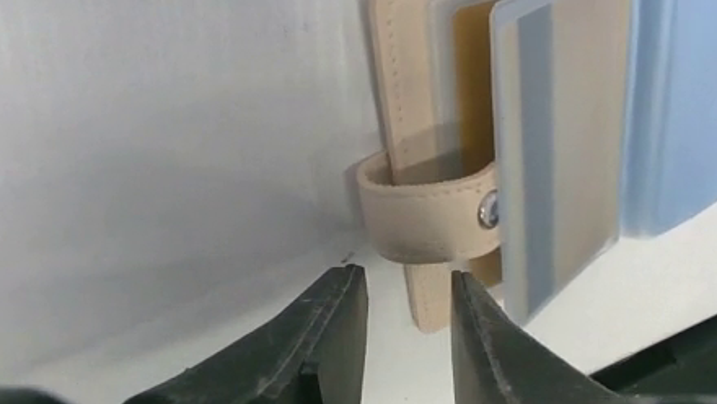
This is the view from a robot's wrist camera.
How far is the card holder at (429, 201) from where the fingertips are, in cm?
~2 cm
